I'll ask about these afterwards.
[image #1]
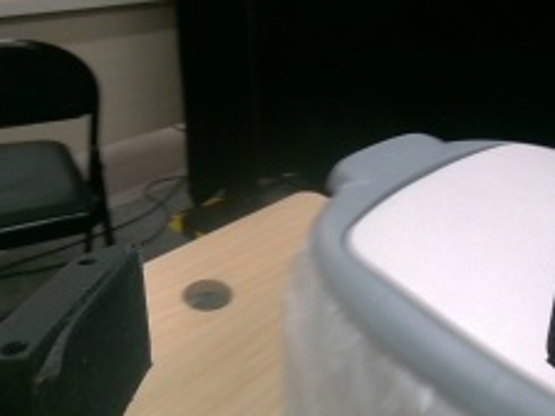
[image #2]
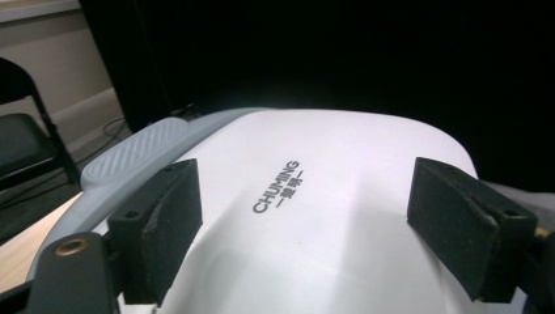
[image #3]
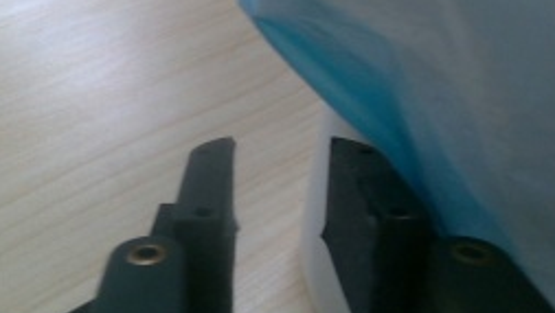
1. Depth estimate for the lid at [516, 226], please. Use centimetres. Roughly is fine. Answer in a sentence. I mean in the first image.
From where the picture was taken, the lid at [516, 226] is about 20 cm away.
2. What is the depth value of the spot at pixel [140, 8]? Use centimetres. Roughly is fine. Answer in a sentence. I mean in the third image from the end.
The estimated depth of the spot at pixel [140, 8] from the camera is 169 cm.
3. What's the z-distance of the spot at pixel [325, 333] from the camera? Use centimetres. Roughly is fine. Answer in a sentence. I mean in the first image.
The spot at pixel [325, 333] appears at a camera distance of 17 cm.
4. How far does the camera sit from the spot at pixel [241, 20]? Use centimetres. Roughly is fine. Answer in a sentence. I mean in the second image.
Seen from the camera, the spot at pixel [241, 20] lies at a depth of 125 cm.
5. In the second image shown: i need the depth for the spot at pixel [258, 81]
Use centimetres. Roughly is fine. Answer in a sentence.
Relative to the camera, the spot at pixel [258, 81] sits at a depth of 142 cm.
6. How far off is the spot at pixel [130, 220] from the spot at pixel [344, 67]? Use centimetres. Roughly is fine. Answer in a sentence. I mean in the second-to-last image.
A string stretched from the spot at pixel [344, 67] to the spot at pixel [130, 220] would measure 118 cm.
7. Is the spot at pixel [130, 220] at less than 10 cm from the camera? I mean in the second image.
yes
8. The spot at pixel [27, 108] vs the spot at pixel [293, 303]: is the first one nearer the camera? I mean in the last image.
no
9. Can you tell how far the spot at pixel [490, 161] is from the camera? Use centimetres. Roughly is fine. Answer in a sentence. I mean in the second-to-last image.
The camera sees the spot at pixel [490, 161] at a depth of 102 cm.
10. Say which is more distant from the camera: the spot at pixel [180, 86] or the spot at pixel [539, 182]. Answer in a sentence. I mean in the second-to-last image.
Out of the spot at pixel [180, 86] and the spot at pixel [539, 182], the one further from the camera is the spot at pixel [180, 86].
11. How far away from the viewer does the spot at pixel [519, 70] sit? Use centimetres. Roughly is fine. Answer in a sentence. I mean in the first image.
The range from the camera to the spot at pixel [519, 70] is 122 cm.
